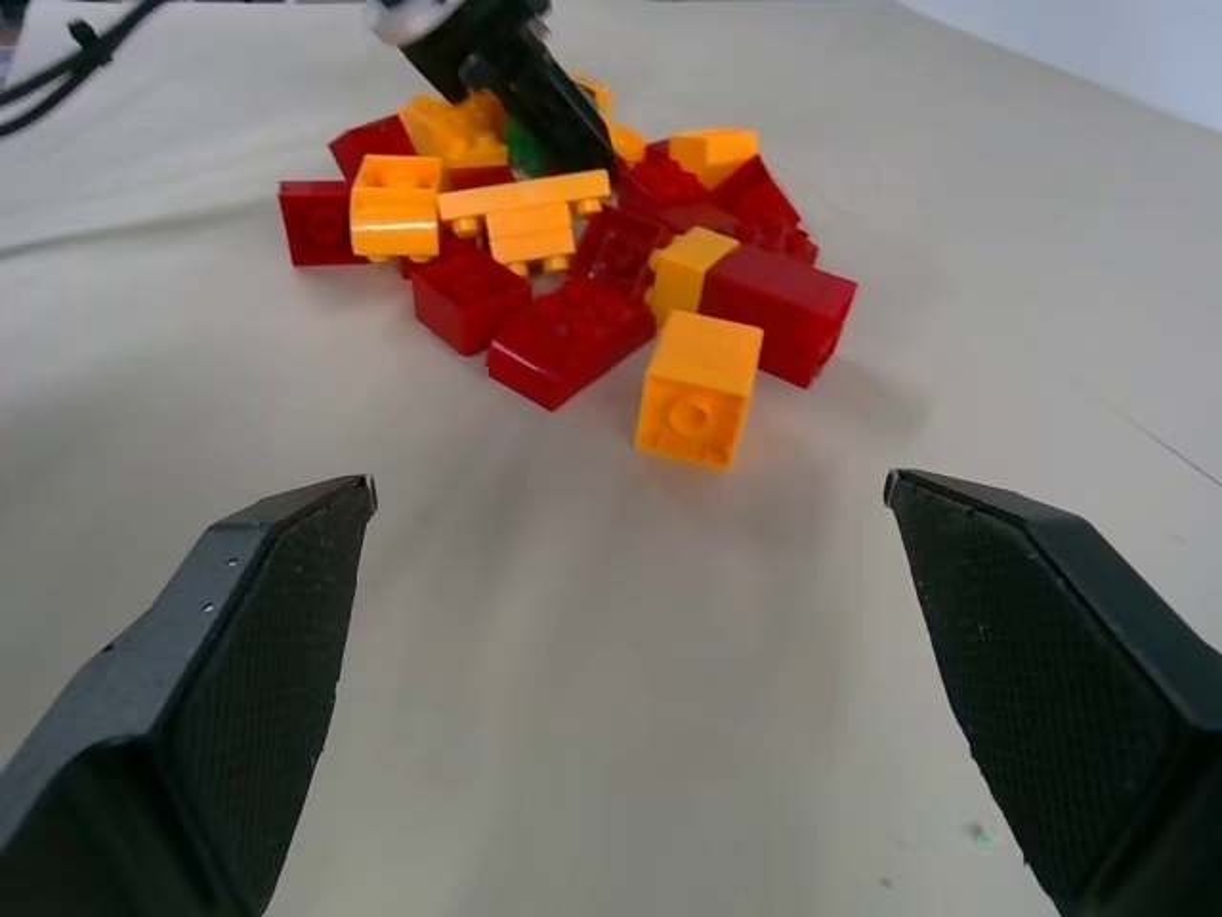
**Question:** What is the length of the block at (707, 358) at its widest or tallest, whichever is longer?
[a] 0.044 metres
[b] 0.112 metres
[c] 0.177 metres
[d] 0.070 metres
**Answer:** [a] 0.044 metres

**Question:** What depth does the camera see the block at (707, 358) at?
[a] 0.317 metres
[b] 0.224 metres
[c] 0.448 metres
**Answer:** [b] 0.224 metres

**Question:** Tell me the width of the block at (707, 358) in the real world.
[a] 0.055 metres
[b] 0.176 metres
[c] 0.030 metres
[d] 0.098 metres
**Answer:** [c] 0.030 metres

